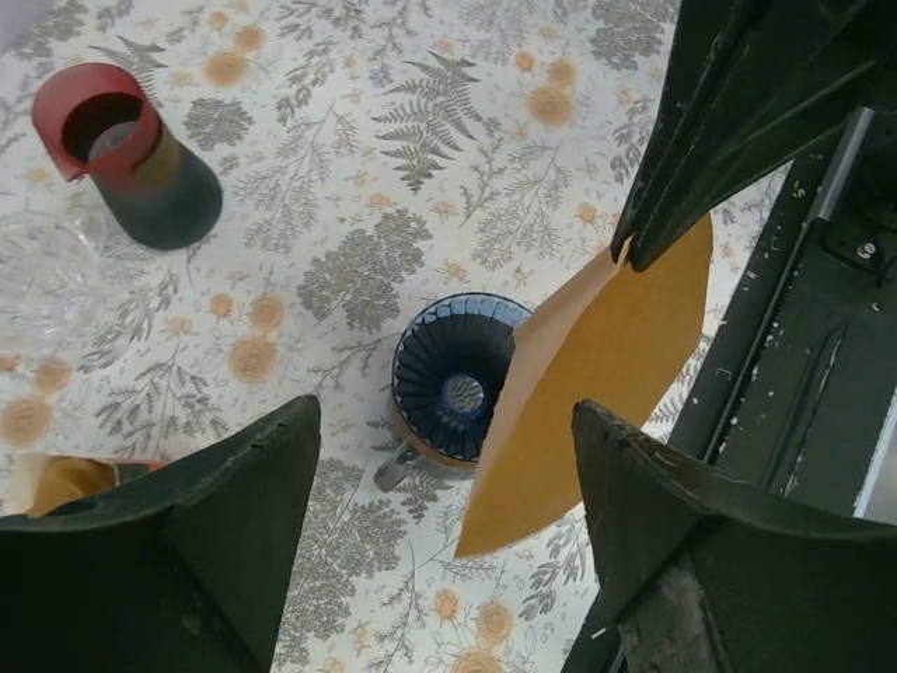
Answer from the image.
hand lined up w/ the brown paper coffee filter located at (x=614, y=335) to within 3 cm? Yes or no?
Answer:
no
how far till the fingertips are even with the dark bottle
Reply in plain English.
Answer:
28.2 cm.
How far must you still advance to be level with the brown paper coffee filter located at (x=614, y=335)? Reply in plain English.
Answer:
Approx. 2.6 cm.
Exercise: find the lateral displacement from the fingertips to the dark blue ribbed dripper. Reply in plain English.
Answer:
0.5 cm right or so.
